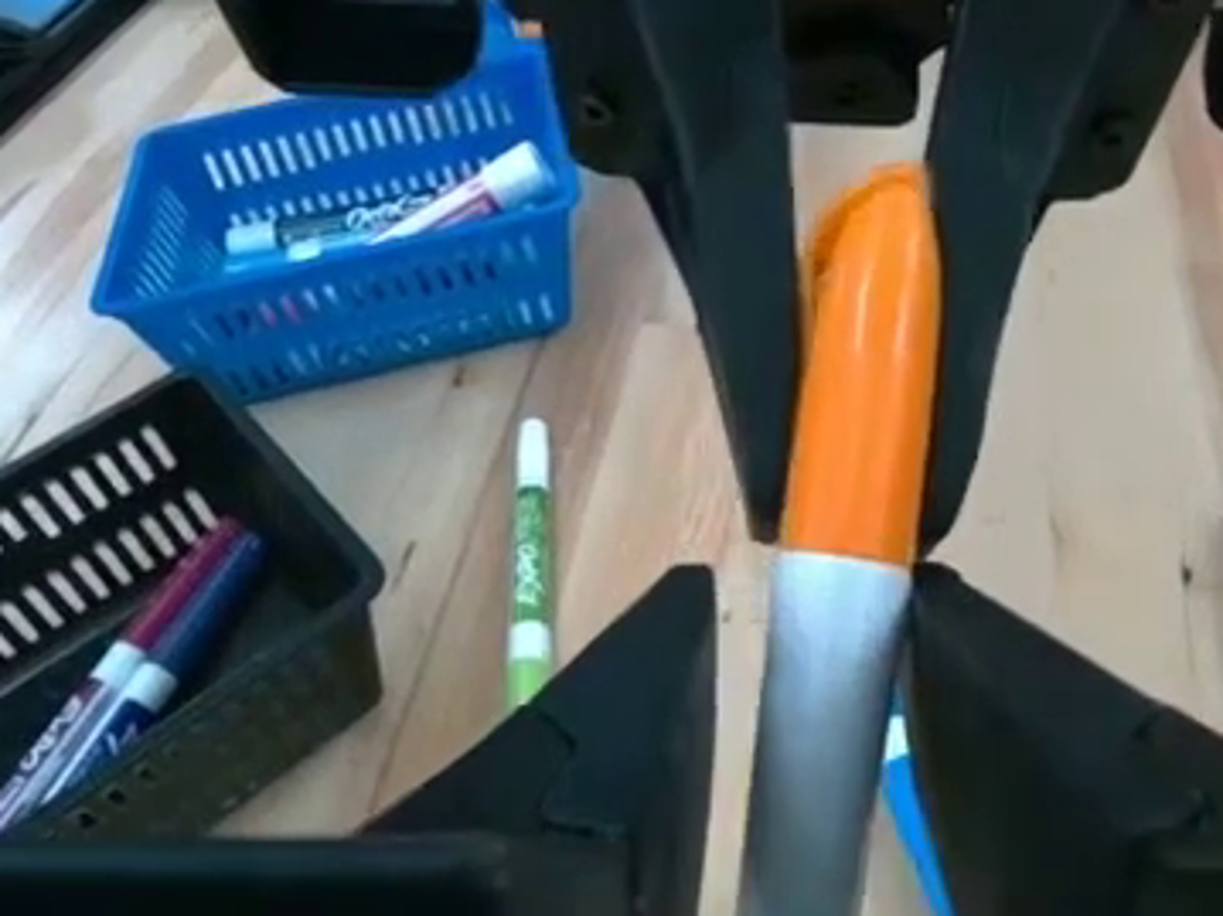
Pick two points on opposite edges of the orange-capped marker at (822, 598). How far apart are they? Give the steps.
True size ≈ 1.2 cm
Opposite edges: (773, 593), (905, 607)
Size in pixels = sqrt((905 - 773)^2 + (607 - 593)^2) = 133 px
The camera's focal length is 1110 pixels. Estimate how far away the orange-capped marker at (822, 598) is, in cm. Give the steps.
Distance from the camera = focal length * true size / size in pixels = 1110 * 1.2 / 133 = 10.0 cm
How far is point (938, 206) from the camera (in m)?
0.111
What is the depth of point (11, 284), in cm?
45.0
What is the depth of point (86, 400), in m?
0.390
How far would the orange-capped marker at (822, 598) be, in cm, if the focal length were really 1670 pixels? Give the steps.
Distance from the camera = focal length * true size / size in pixels = 1670 * 1.2 / 133 = 15.1 cm
